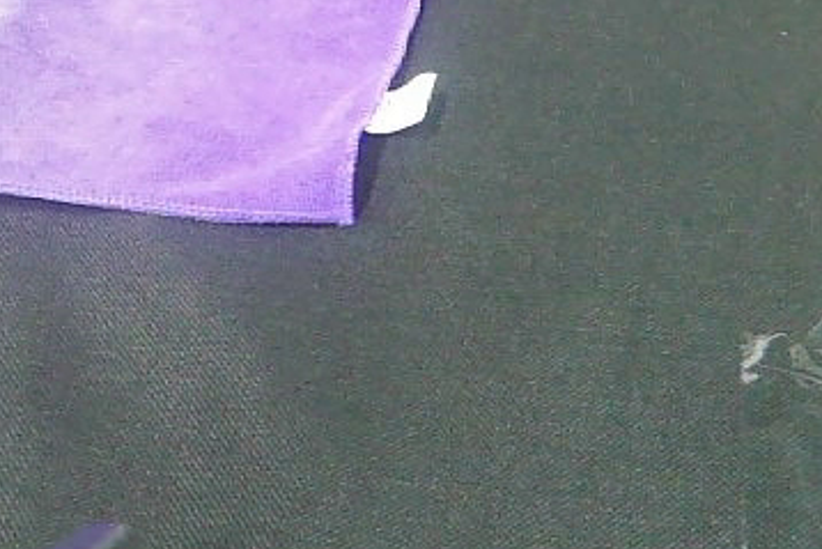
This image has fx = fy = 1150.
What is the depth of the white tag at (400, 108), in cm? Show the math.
Physical span ≈ 3.0 cm
Opposite edges: (366, 127), (432, 91)
Apparent span = √((432 − 366)² + (127 − 91)²) = 75 px
Depth = focal length × physical span / apparent span = 1150 × 3.0 / 75 = 46.0 cm
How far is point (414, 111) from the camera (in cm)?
44.7
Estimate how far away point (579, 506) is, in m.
0.352
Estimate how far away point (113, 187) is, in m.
0.436
